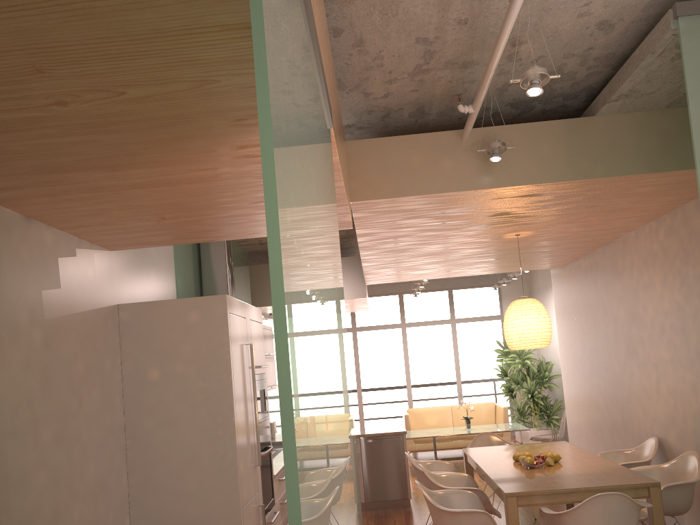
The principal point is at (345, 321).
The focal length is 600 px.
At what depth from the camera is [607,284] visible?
6437 mm

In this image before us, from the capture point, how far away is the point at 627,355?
608cm

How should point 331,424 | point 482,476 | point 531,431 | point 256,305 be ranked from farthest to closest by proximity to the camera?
1. point 531,431
2. point 256,305
3. point 482,476
4. point 331,424

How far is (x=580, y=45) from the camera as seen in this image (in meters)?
3.31

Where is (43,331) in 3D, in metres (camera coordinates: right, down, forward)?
(-1.52, 0.05, 3.04)

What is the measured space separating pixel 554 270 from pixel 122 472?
21.0ft

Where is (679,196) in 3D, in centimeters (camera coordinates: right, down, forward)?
(246, -92, 445)

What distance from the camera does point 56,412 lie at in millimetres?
3097

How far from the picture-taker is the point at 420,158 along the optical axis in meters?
3.85

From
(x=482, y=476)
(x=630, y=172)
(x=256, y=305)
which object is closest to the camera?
(x=630, y=172)

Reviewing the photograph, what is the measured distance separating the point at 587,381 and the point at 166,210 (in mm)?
5875

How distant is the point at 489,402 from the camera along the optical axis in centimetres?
1225

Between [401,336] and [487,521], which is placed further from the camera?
[401,336]

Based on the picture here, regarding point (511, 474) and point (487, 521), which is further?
point (511, 474)

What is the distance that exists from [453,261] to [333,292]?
17.8 feet

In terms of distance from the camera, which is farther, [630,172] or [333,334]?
[630,172]

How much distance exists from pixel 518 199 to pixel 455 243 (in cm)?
149

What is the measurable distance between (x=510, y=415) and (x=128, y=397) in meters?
8.76

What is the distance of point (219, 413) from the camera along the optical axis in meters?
3.87

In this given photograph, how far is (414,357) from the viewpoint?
1239 cm

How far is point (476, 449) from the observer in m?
6.00

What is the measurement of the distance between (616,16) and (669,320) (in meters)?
2.95

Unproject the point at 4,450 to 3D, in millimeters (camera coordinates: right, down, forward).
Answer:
(-1498, 567, 2649)
